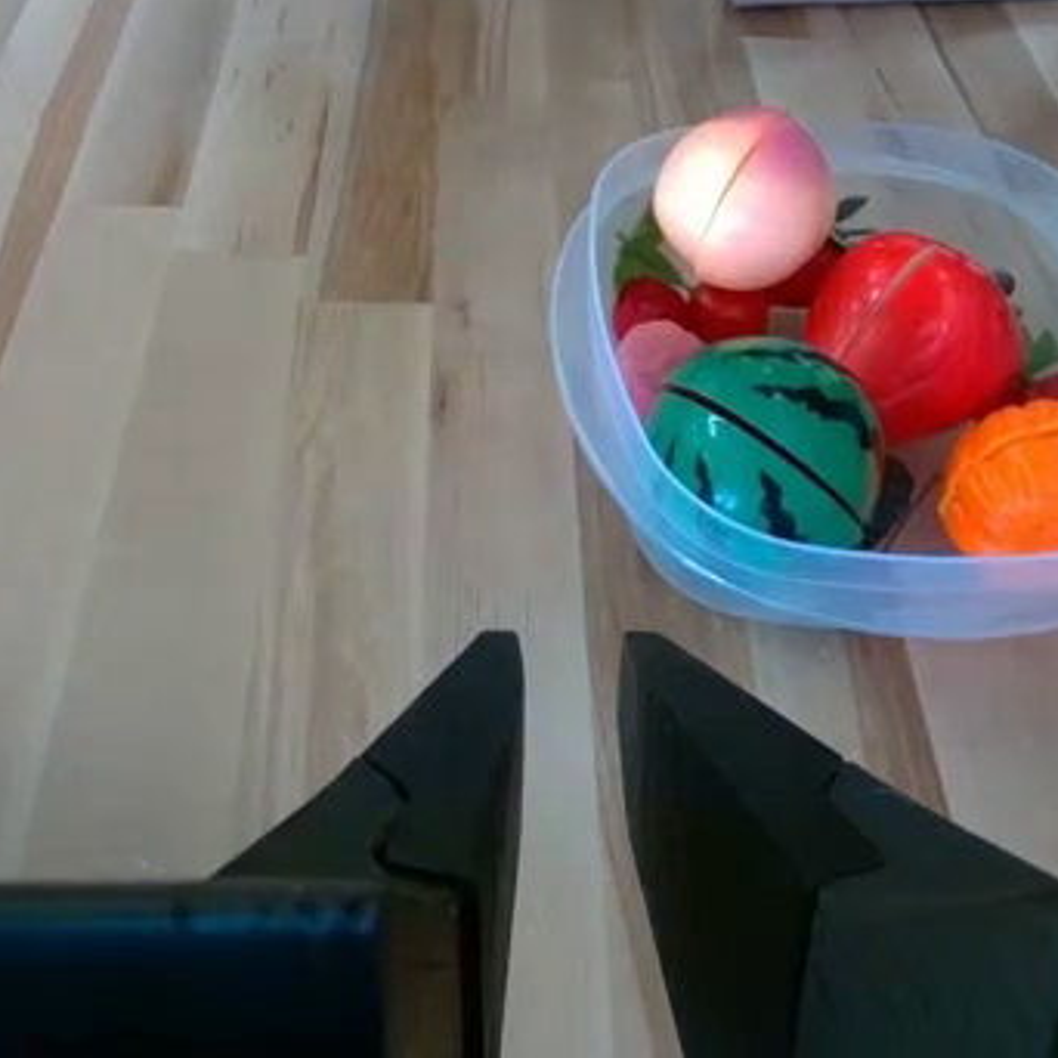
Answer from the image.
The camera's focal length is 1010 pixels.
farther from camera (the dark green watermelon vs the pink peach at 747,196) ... the pink peach
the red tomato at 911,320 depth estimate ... 0.26 m
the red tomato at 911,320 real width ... 0.06 m
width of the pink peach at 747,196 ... 0.05 m
